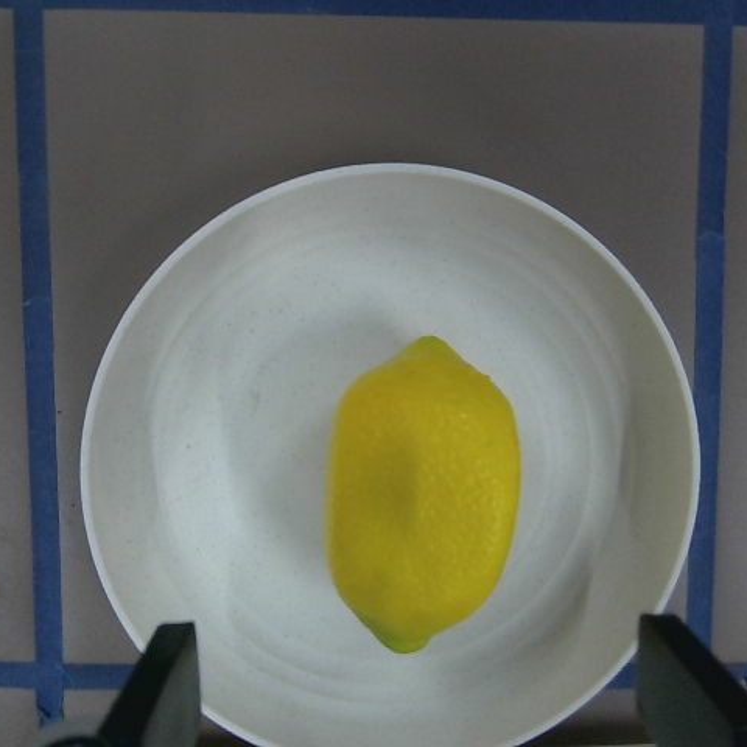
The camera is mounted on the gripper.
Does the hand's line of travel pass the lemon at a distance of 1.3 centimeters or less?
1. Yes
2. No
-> 2. No
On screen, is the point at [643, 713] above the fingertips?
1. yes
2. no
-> 2. no
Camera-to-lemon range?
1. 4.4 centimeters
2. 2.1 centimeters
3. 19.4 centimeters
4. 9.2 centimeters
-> 3. 19.4 centimeters
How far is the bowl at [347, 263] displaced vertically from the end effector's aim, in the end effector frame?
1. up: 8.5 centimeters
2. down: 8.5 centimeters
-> 1. up: 8.5 centimeters
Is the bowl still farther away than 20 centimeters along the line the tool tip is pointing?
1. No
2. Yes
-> 1. No
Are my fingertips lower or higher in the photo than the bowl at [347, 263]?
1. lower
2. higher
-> 1. lower
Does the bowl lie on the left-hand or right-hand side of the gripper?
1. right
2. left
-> 2. left
